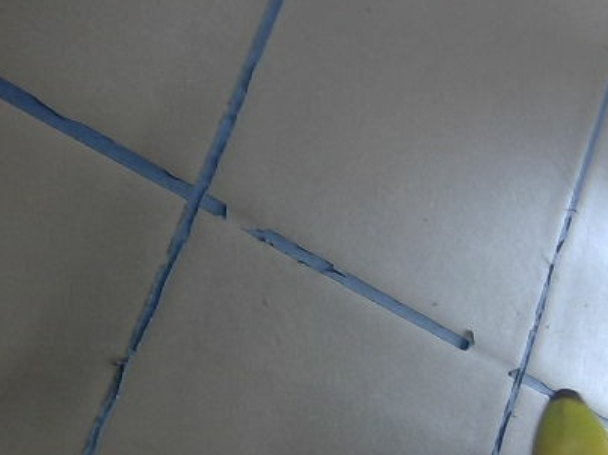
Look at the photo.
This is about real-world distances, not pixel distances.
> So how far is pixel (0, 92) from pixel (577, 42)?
About 55.0 cm, straight-line.
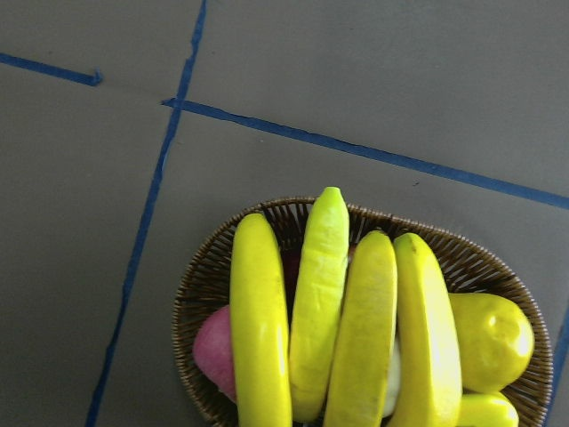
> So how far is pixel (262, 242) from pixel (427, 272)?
About 12.4 cm, straight-line.
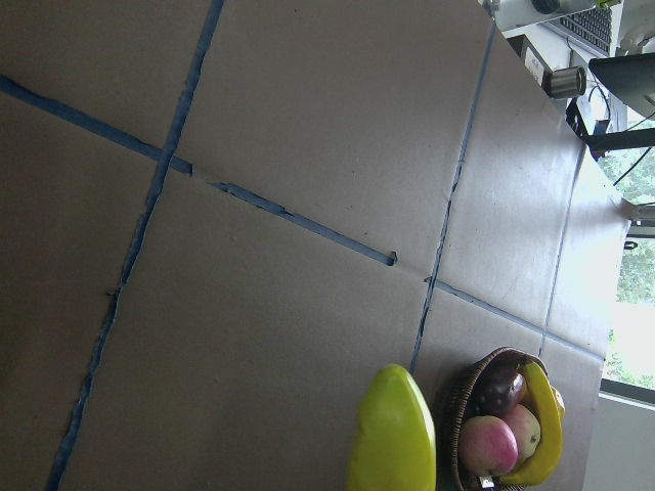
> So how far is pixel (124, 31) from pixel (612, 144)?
About 110.1 cm, straight-line.
